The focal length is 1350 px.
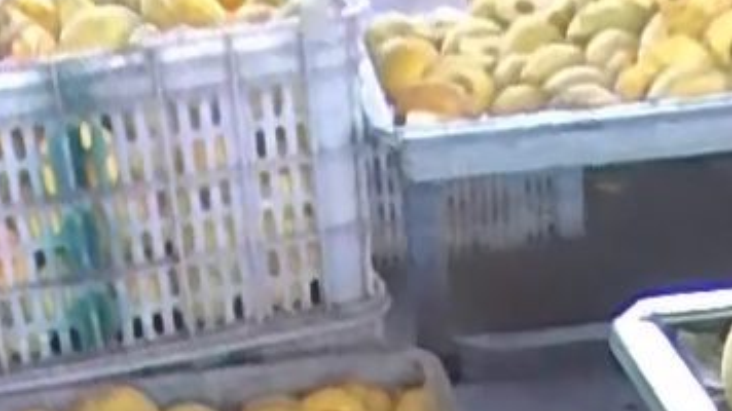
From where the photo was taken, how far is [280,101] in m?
1.118

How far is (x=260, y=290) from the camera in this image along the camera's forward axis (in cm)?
117.5

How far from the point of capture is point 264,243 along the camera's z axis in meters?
1.179

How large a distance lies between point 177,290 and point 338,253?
0.148 meters

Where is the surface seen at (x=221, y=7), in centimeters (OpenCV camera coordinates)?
(-12.9, -17.6, 119.5)

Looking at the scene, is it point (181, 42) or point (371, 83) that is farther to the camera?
point (371, 83)

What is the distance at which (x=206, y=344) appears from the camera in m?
1.167

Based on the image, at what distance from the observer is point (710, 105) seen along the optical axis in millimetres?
1127

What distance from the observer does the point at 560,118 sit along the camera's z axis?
1129mm

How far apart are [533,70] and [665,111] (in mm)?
275

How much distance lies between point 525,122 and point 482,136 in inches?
1.49

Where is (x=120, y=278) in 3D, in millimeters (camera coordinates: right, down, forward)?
(-209, 62, 1138)

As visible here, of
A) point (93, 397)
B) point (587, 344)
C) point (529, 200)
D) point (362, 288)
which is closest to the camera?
point (93, 397)

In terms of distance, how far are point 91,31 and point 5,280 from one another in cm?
22.0

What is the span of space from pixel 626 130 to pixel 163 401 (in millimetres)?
435

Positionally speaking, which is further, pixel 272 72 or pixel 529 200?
pixel 529 200

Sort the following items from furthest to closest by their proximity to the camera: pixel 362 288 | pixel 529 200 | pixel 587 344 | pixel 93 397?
pixel 529 200 > pixel 587 344 > pixel 362 288 > pixel 93 397

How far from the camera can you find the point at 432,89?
118.1 cm

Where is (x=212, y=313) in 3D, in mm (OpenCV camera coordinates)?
(-134, 94, 1172)

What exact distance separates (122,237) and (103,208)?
3.0 cm

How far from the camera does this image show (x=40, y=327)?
1.134 meters

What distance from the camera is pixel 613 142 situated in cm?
113.1

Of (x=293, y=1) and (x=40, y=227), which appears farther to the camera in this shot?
(x=293, y=1)
